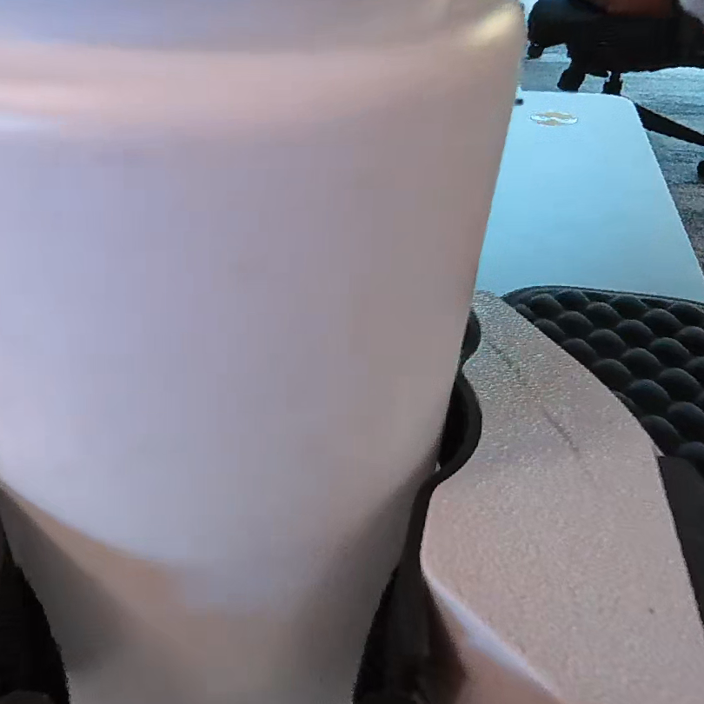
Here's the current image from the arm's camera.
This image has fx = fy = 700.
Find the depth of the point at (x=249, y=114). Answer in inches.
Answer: 2.0 inches
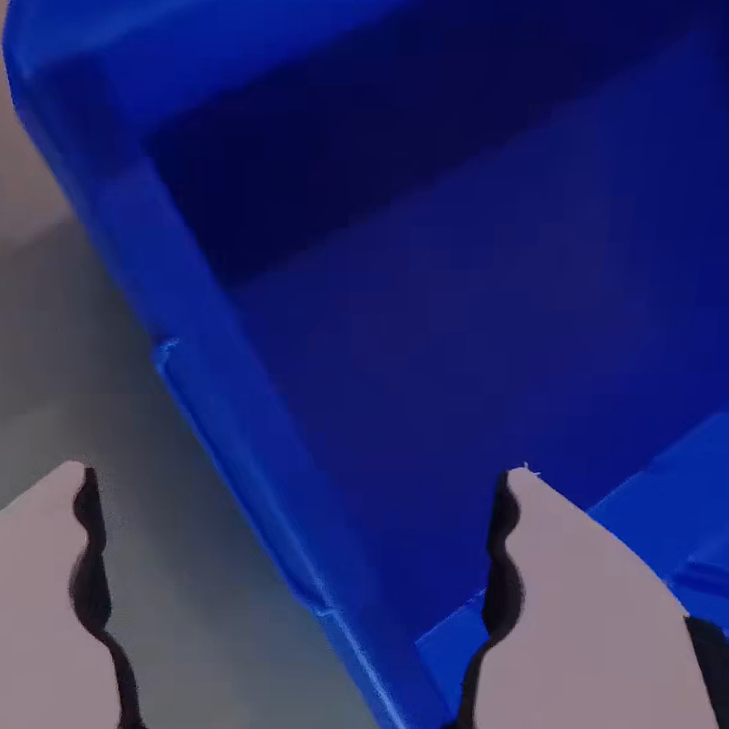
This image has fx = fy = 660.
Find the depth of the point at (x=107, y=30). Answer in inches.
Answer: 5.7 inches
